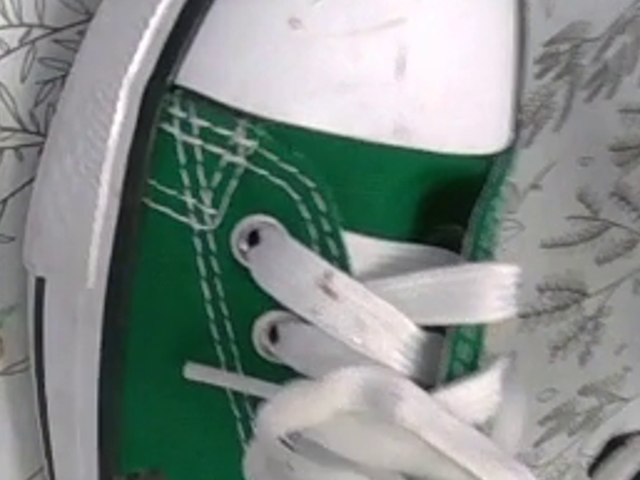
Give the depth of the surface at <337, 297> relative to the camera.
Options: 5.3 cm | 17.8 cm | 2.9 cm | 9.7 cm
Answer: 17.8 cm
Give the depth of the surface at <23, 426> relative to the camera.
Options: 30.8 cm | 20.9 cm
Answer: 20.9 cm
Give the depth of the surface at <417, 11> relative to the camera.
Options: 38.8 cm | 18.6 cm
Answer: 18.6 cm
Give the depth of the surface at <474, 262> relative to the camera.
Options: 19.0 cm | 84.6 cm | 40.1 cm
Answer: 19.0 cm
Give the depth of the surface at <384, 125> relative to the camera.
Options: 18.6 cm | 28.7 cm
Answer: 18.6 cm
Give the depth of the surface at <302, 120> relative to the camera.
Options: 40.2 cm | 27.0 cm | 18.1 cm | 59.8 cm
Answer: 18.1 cm
